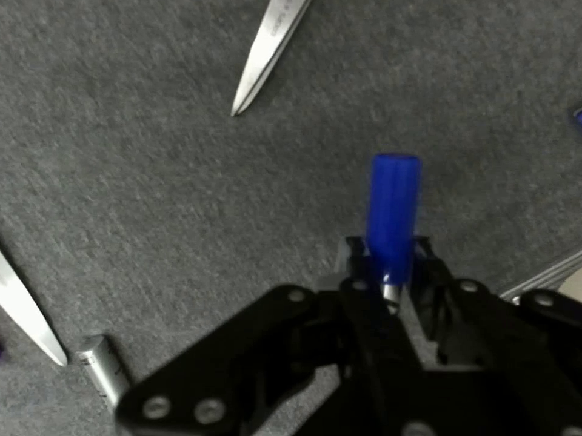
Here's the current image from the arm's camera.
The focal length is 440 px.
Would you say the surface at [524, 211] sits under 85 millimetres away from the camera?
no
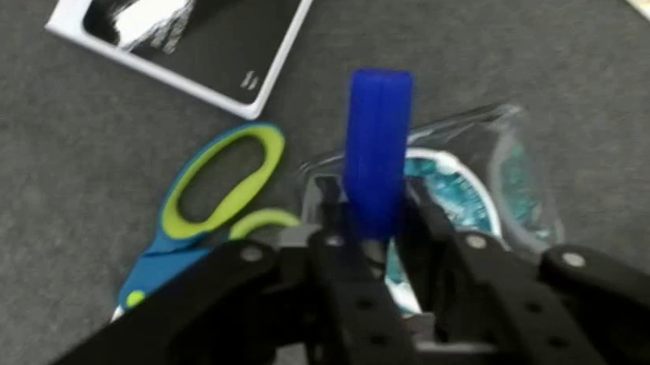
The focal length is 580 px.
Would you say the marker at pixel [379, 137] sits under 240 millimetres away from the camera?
yes
